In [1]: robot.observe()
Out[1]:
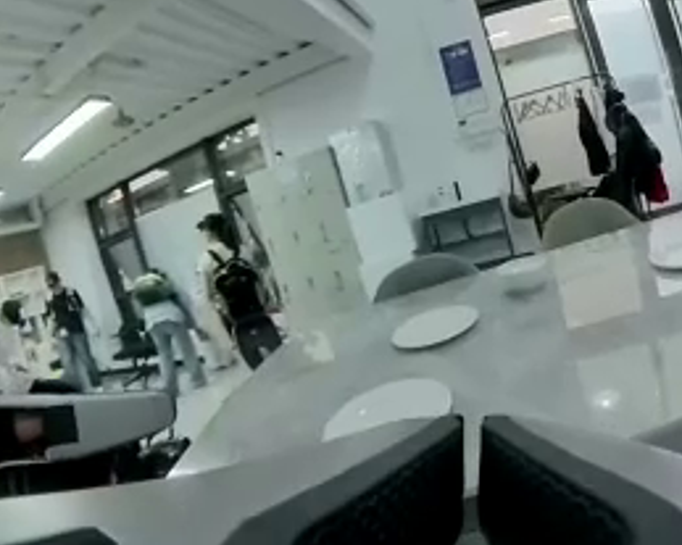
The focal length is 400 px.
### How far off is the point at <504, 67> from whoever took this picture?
320 cm.

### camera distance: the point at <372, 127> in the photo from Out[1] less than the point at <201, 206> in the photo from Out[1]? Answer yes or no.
Yes.

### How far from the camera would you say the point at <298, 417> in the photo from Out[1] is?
I'd say 56 cm.

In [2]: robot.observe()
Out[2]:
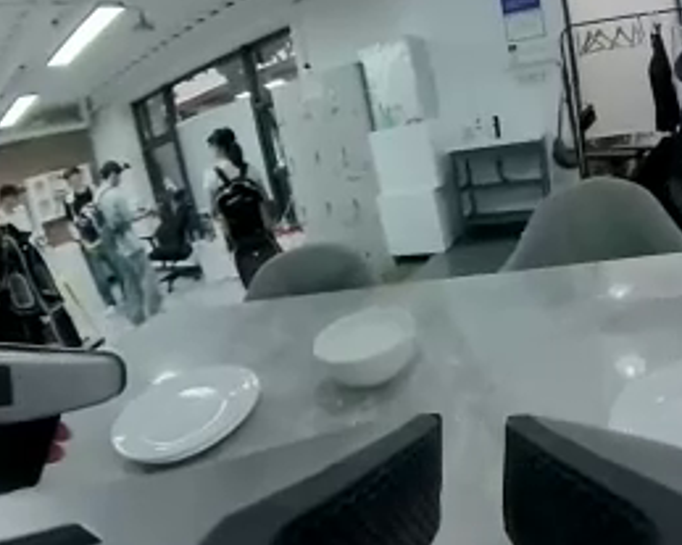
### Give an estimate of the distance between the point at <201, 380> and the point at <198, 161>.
It comes to 515 cm.

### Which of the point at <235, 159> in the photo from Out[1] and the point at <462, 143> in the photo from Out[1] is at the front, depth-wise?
Going with the point at <462, 143> in the photo from Out[1].

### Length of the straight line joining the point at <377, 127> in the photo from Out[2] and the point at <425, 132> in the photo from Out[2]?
Somewhere around 49 cm.

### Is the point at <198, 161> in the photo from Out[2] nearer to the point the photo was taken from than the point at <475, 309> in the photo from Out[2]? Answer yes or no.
No.

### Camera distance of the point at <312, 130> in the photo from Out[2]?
Maybe 325 cm.

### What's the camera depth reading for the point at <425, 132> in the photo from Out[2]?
The depth is 267 cm.

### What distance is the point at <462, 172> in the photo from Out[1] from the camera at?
About 334 cm.

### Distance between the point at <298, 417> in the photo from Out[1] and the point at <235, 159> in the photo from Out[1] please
About 443 cm.

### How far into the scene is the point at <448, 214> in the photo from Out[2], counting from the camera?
293 cm, roughly.

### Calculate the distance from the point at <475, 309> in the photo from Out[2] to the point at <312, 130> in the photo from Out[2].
I'd say 306 cm.

